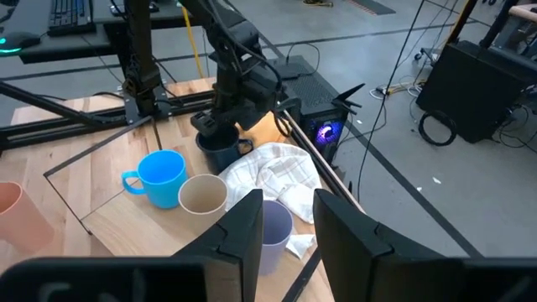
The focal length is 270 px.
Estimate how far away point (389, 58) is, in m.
3.159
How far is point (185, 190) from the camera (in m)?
0.466
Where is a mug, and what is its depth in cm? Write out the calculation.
Position in the image: (161, 171)
Edge pixels: (147, 195), (170, 150)
Apparent size = √((170 − 147)² + (195 − 150)²) = 51 px
Physical size ≈ 9.7 cm
Distance from the camera = focal length × physical size ÷ apparent size = 270 × 9.7 ÷ 51 = 51.4 cm
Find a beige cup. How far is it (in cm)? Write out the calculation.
Position in the image: (204, 190)
Edge pixels: (185, 210), (227, 193)
Apparent size = √((227 − 185)² + (210 − 193)²) = 45 px
Physical size ≈ 7.9 cm
Distance from the camera = focal length × physical size ÷ apparent size = 270 × 7.9 ÷ 45 = 47.4 cm
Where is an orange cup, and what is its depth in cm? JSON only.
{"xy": [27, 231], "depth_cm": 48.1}
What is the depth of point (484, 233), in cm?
160.3
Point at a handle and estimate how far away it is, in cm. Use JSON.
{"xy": [131, 174], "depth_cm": 50.6}
